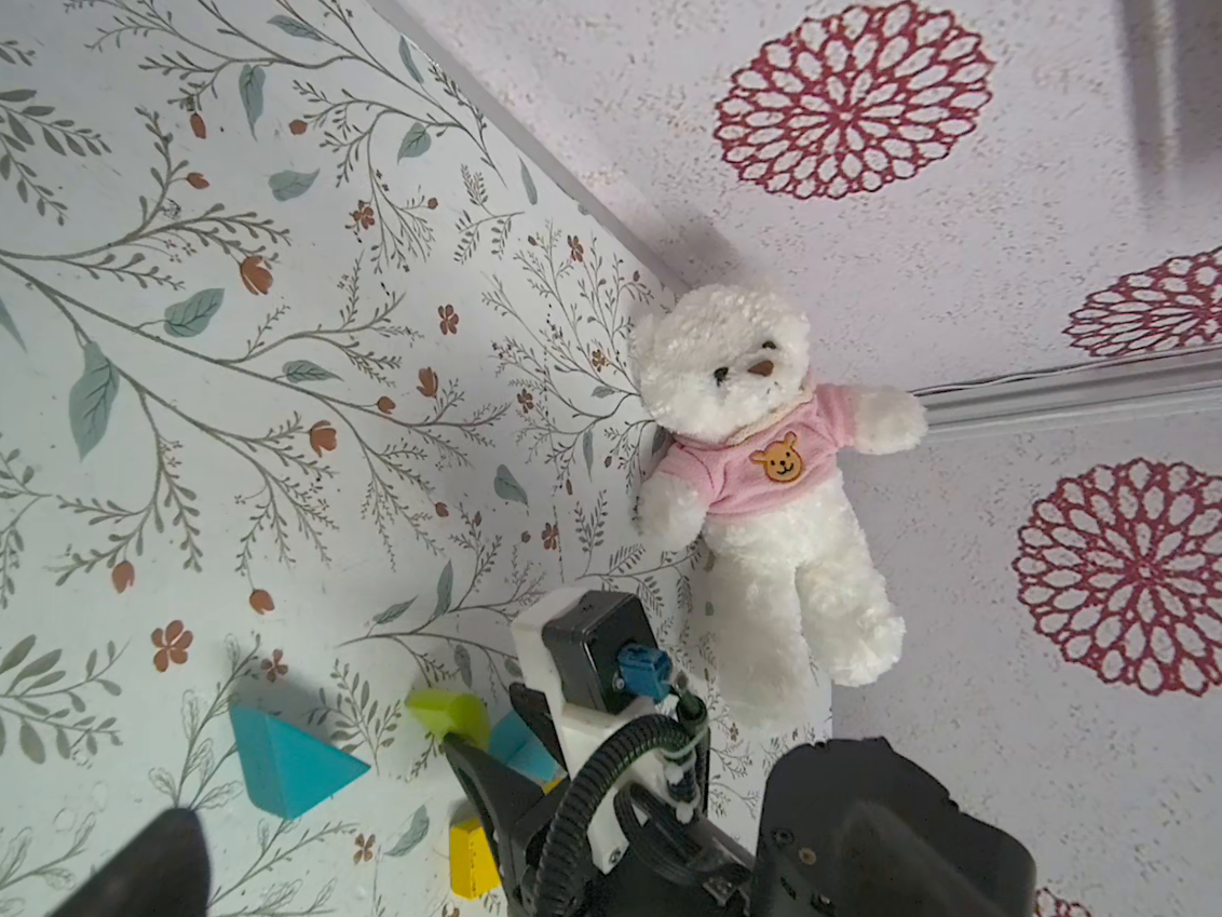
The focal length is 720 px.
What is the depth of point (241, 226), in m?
0.327
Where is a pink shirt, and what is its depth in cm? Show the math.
Location: (759, 472)
Endpoints: (694, 486), (853, 425)
Size in the image = √((853 - 694)² + (486 - 425)²) = 170 px
True size ≈ 13.1 cm
Depth = focal length × true size / size in the image = 720 × 13.1 / 170 = 55.5 cm
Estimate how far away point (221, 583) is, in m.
0.298
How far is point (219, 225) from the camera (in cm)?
31.9
